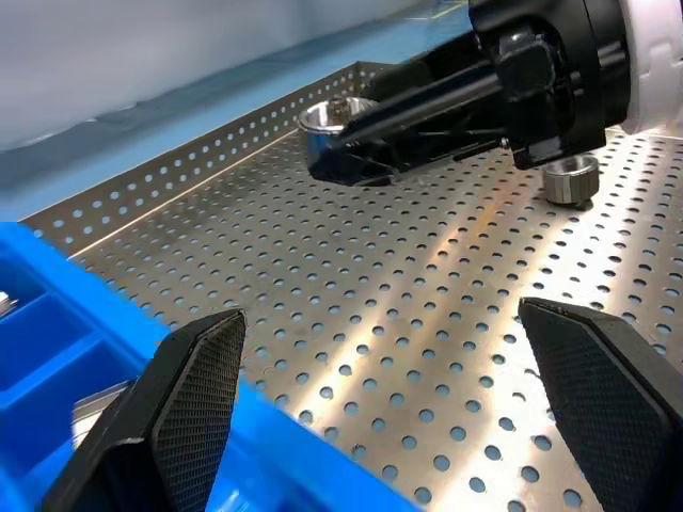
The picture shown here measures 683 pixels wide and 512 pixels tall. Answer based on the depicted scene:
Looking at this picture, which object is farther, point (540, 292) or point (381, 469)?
point (540, 292)

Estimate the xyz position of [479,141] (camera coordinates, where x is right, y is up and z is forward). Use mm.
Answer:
(47, 41, 144)

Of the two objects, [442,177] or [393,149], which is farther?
[442,177]

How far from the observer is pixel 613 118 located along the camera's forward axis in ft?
0.432

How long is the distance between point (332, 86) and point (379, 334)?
37.2 cm

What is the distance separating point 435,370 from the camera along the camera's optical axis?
22.6cm

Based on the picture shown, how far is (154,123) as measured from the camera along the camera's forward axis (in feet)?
1.693

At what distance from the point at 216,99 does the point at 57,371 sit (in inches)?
18.35

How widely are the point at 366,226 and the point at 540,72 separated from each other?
20.9 cm

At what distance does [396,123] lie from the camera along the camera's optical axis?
0.141 m

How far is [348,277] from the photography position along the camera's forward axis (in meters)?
0.285

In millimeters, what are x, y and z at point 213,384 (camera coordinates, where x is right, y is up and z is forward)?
(-25, -25, 83)

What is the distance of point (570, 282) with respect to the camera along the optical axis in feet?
0.864

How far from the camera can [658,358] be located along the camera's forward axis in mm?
70

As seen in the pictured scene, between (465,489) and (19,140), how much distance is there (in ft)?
1.950

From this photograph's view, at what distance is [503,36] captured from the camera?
0.121 metres

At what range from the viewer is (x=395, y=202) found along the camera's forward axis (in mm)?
345

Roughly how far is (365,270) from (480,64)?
17.5 centimetres

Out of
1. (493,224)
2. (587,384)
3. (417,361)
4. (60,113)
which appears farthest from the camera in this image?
(60,113)

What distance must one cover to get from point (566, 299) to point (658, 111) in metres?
0.149

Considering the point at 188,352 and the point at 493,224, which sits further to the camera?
the point at 493,224

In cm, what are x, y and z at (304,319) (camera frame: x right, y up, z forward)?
(-2.3, -3.8, 26.1)

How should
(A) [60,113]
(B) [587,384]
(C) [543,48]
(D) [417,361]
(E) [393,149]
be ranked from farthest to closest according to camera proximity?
(A) [60,113], (D) [417,361], (E) [393,149], (C) [543,48], (B) [587,384]
